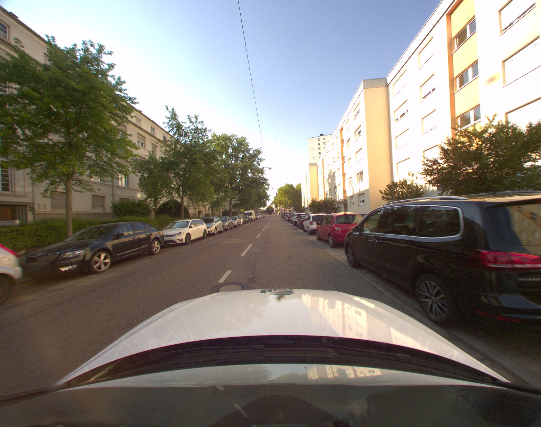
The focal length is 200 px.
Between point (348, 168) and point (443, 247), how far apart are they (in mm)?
29409

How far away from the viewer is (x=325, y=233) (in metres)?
9.77

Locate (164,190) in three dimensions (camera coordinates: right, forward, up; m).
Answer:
(-11.15, 20.66, 2.21)

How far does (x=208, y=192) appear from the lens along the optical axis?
22.5m

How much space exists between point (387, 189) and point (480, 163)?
11.3 meters

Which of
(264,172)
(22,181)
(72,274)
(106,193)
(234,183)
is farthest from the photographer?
(264,172)

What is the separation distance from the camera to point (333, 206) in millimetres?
36627

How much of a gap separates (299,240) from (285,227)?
463 inches

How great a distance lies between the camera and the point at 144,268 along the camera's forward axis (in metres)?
6.34

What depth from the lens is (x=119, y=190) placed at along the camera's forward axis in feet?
78.0

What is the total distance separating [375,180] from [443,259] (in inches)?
883

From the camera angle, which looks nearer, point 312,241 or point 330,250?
point 330,250

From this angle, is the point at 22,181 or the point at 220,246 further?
the point at 22,181

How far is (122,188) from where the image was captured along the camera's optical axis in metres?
24.5

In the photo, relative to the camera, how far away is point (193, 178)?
812 inches

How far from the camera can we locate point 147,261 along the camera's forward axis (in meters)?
7.77

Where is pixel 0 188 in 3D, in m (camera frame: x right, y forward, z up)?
(-18.60, 13.75, 1.58)

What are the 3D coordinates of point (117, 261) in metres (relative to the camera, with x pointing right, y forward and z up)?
(-5.01, 6.47, -1.57)

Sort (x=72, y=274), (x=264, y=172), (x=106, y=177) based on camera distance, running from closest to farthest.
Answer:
(x=72, y=274)
(x=106, y=177)
(x=264, y=172)

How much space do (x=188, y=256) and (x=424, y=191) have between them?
19160 millimetres

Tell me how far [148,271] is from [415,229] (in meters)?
6.68

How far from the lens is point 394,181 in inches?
711

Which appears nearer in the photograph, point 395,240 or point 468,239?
point 468,239
